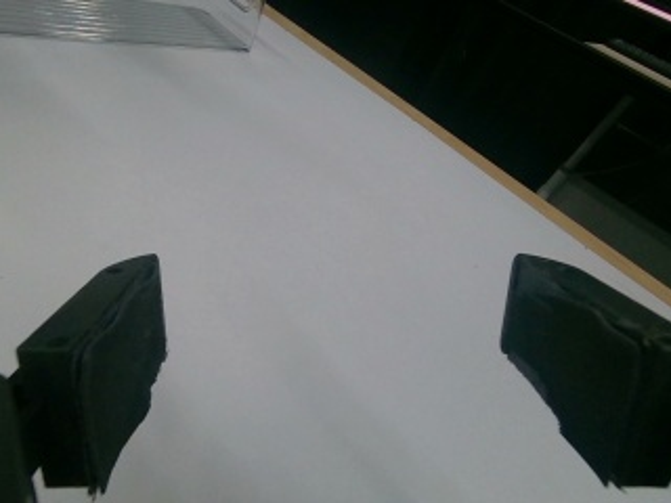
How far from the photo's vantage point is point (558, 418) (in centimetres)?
8.4

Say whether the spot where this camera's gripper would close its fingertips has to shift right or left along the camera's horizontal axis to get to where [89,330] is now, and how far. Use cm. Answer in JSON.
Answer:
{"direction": "left", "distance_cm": 3.4}

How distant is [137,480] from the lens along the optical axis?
5.25 inches

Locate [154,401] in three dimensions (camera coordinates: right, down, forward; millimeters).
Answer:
(-63, 52, 153)

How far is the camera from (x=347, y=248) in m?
0.267

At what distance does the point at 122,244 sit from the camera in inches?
7.78

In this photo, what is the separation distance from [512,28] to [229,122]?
967 millimetres

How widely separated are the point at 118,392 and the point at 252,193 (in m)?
0.206

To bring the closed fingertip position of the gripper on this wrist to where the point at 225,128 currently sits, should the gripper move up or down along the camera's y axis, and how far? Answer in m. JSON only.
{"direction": "up", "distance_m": 0.091}

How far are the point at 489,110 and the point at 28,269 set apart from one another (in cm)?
170.7

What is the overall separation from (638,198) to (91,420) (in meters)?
1.864

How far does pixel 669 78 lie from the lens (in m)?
1.259

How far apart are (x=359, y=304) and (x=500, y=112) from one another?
1.605 m

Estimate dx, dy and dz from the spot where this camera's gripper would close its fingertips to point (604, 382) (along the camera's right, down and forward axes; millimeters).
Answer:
(43, 14, -38)

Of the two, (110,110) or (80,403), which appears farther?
(110,110)

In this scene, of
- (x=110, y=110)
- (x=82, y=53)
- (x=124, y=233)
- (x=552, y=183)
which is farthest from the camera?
(x=552, y=183)

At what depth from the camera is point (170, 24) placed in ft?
1.203

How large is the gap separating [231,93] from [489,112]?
1492 mm

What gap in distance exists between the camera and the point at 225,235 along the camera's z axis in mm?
231

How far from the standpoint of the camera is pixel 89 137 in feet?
0.794

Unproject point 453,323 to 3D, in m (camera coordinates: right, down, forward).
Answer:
(0.064, 0.040, 0.257)

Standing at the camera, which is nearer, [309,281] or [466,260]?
[309,281]

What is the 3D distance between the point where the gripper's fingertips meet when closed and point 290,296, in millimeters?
109

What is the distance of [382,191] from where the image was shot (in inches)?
13.23

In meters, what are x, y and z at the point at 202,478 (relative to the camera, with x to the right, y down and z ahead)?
(-0.043, 0.073, 0.142)

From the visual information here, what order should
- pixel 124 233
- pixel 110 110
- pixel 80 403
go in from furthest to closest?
1. pixel 110 110
2. pixel 124 233
3. pixel 80 403

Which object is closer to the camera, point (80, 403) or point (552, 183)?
point (80, 403)
